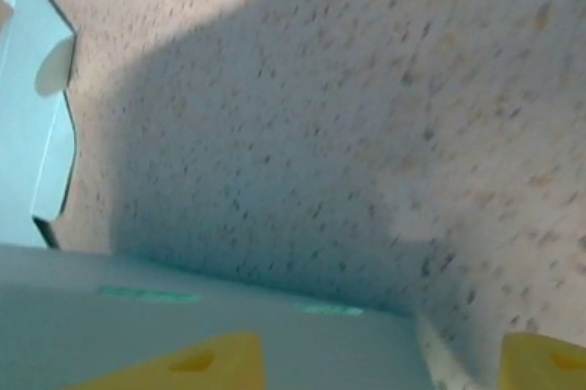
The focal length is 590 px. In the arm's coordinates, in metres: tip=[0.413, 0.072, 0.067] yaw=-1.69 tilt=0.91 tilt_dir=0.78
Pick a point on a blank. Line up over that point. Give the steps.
Blank: at (23, 114)
Going straight down, the gripper lands at: (560, 303)
Gap right in the image: about -0.431 m
Gap up in the image: about 0.078 m
Image right, in the arm's axes = (cos(yaw), sin(yaw)) = (cos(-1.69), sin(-1.69)) = (-0.119, -0.993)
Image up, in the arm's axes = (-sin(yaw), cos(yaw)) = (0.993, -0.119)
Move = gap right * image right + gap up * image up = -0.431 * (-0.119, -0.993) + 0.078 * (0.993, -0.119) = (0.129, 0.419) m
Goal = tip + move = (0.413, 0.072) + (0.129, 0.419) = (0.542, 0.491) m
Length of the move = sqrt(0.129^2 + 0.419^2) = 0.438 m
Lined up already (within 0.02 m)? 0.438 >= 0.02, so no
